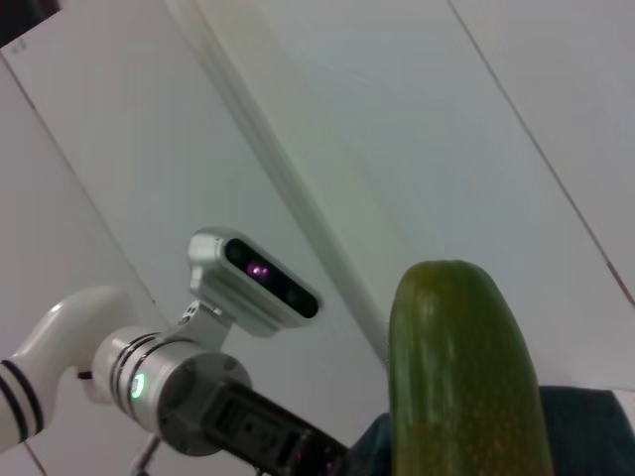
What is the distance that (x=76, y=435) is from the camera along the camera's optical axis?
1218 millimetres

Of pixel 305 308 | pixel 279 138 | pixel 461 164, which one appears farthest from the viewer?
pixel 279 138

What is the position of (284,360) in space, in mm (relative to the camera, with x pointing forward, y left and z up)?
(1191, 79, -240)

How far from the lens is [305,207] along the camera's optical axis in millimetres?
1122

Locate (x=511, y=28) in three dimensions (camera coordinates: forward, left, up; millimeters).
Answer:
(466, -144, 162)

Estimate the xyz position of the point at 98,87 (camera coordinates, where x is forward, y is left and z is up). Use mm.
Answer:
(1123, 417, 281)

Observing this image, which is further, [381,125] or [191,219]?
[191,219]

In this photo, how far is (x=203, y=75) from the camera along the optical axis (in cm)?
112.5

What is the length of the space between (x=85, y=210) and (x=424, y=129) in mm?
769

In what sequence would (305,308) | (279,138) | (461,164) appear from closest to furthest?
(305,308) → (461,164) → (279,138)

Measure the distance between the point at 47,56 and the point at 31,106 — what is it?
10.1 cm

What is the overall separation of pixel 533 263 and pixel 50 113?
3.045 feet

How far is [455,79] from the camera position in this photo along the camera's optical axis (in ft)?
1.827

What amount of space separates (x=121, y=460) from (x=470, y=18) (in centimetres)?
109.5

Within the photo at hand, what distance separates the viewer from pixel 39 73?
44.06 inches

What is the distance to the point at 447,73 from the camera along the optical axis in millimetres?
561

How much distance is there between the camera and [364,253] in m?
1.001

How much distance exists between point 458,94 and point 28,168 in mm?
905

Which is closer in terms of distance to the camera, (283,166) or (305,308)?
(305,308)

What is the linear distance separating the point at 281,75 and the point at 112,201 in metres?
0.460

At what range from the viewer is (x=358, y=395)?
47.07 inches

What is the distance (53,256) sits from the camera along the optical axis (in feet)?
3.862
